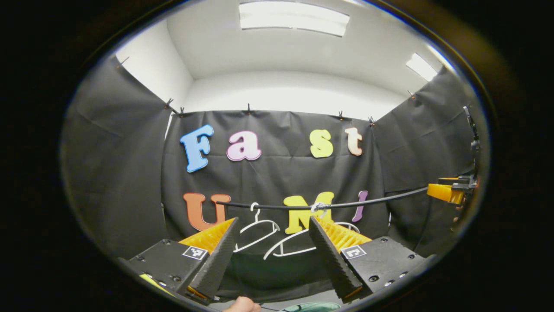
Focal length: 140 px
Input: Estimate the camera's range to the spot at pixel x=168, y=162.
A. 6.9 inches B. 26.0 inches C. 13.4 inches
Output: B
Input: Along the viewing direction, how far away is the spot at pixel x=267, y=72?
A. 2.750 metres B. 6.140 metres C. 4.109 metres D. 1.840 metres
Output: D
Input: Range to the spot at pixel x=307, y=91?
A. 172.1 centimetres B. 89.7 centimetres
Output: A
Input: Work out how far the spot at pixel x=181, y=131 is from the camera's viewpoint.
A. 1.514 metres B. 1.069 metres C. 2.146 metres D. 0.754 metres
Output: D
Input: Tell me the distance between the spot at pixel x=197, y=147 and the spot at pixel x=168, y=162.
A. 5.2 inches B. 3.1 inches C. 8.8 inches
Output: C
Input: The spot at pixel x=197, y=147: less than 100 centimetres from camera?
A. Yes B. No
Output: A
